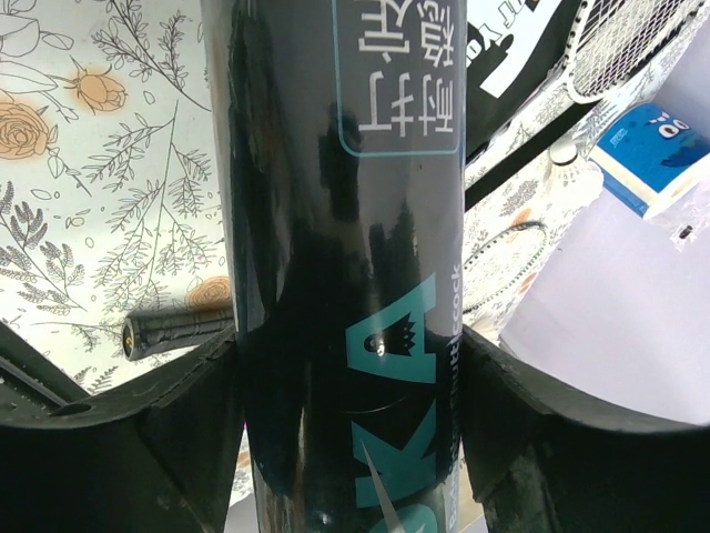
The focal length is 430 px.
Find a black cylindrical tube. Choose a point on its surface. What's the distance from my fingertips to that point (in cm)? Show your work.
Where the fingertips would meet: pixel (350, 326), depth ≈ 14.9 cm
Black cylindrical tube: pixel (338, 93), depth ≈ 8.8 cm
Forward = object depth − fingertip depth = 8.8 − 14.9 = -6.1 cm
Right of the fingertips ≈ -0.2 cm
Down from the fingertips ≈ -5.5 cm
Straight-line distance = √(forward² + right² + down²) = √((-6.1)² + (-0.2)² + (-5.5)²) = 8.2 cm
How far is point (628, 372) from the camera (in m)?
0.78
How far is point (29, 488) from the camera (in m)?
0.05
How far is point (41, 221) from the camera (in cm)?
21.6
